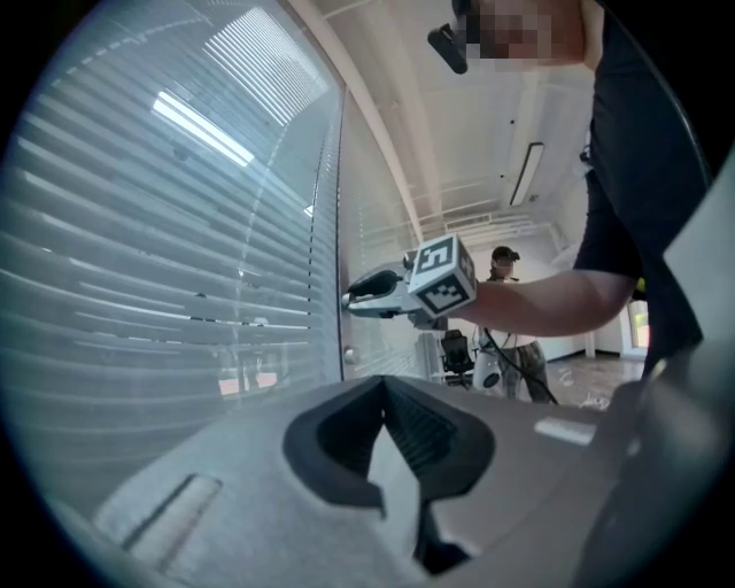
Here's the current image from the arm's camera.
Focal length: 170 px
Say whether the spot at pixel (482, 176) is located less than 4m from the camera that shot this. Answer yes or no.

Yes.

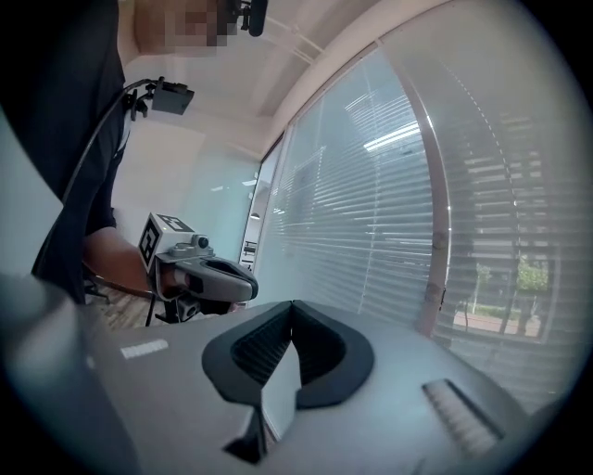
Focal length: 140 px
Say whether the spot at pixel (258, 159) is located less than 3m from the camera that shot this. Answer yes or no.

Yes.

